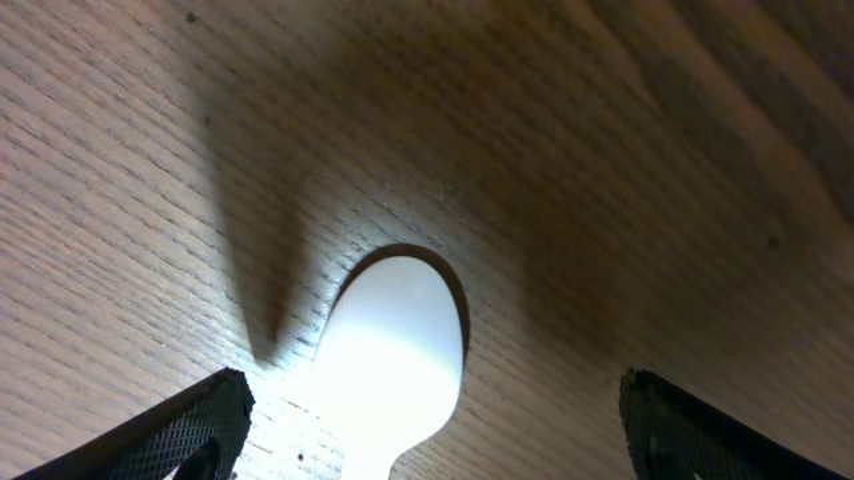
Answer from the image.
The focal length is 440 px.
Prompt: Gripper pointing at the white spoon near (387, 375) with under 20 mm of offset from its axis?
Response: yep

